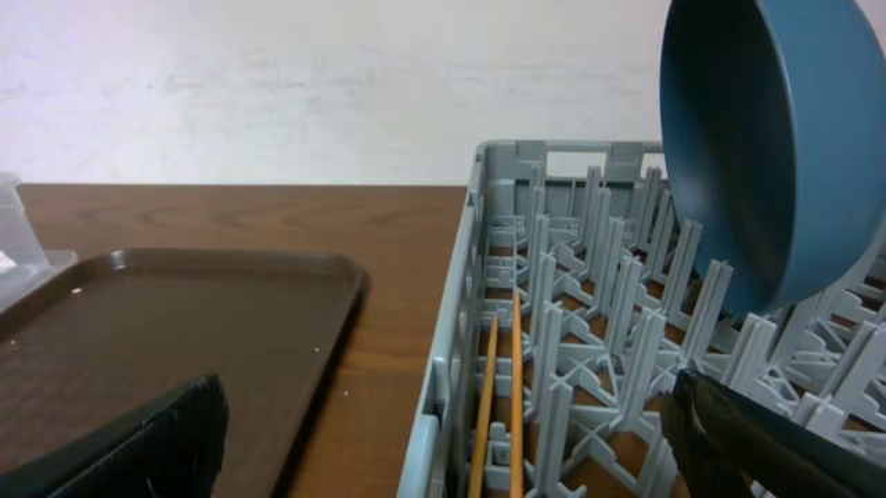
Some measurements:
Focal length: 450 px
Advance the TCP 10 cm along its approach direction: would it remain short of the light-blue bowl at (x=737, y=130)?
Yep.
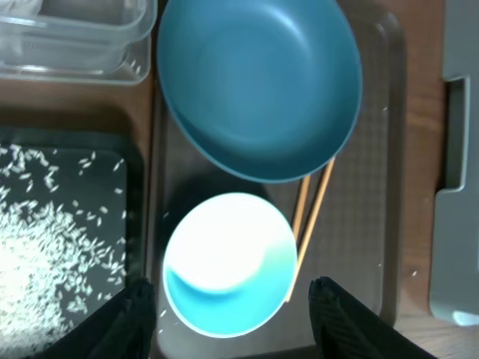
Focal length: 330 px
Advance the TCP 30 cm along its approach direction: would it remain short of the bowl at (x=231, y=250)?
Nope.
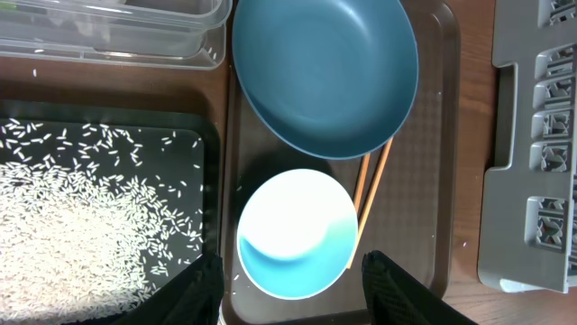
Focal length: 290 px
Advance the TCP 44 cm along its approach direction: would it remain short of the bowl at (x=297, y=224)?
Nope.
